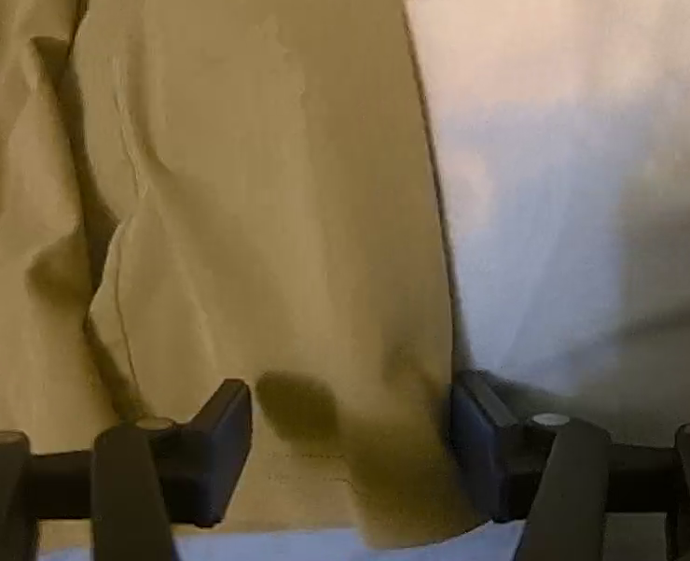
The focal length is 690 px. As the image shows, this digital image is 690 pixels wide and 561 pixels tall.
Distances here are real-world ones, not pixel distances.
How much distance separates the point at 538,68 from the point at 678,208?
0.145 feet

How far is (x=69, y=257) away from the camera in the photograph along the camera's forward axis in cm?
22.0

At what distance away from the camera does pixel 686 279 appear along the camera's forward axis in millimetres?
123

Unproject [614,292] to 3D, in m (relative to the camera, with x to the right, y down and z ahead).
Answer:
(0.054, 0.003, 0.132)

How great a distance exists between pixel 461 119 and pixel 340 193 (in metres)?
0.033

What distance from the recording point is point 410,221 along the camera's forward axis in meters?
0.159

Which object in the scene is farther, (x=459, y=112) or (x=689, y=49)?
(x=459, y=112)

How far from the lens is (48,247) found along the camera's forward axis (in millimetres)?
220

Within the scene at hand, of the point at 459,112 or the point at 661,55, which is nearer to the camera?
the point at 661,55

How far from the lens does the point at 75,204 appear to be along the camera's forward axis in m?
0.225

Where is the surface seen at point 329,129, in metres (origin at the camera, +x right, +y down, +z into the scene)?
(-0.004, -0.036, 0.163)

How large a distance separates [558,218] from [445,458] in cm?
5.4

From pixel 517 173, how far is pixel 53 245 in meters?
0.155

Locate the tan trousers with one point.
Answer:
(225, 73)

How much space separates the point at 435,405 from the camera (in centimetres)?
14.0

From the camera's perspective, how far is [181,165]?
192 millimetres

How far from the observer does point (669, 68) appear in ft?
0.414
